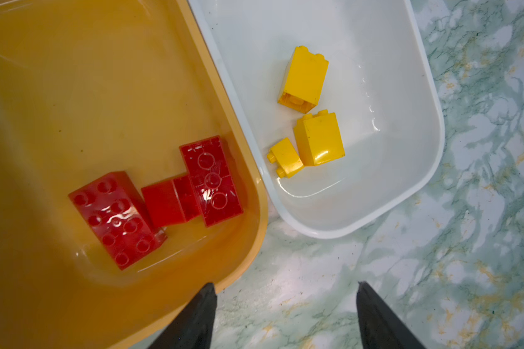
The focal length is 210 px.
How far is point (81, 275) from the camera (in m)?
0.161
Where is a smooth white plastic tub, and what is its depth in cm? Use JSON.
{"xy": [379, 91], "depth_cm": 21.9}
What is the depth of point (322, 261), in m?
0.223
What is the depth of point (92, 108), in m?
0.166
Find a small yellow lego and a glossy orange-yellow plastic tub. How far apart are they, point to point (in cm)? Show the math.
Small yellow lego: at (308, 65), depth ≈ 17.8 cm
Glossy orange-yellow plastic tub: at (98, 86), depth ≈ 16.7 cm
Difference in the image plane ≈ 17.0 cm
Depth difference = 17.8 - 16.7 = 1.1 cm
Total distance = sqrt(difference in the image plane^2 + depth difference^2) = sqrt(17.0^2 + 1.1^2) = 17.0 cm
